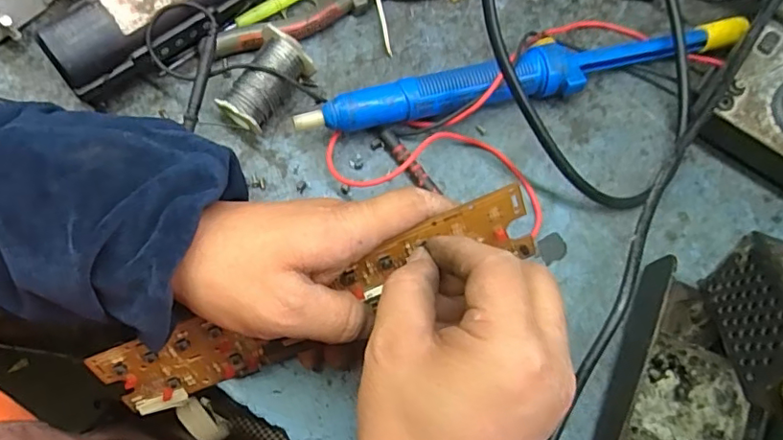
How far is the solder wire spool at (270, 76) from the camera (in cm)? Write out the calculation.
Opposite edges: (299, 42), (233, 126)
Physical size ≈ 7.2 cm
Size in pixels = √((299 − 233)² + (126 − 42)²) = 107 px
Focal length ≈ 550 px
Distance = focal length × physical size / size in pixels = 550 × 7.2 / 107 = 37.0 cm
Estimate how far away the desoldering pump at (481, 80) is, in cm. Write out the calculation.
Opposite edges: (296, 116), (743, 36)
Physical size ≈ 31.2 cm
Size in pixels = √((743 − 296)² + (116 − 36)²) = 454 px
Distance = focal length × physical size / size in pixels = 550 × 31.2 / 454 = 37.8 cm
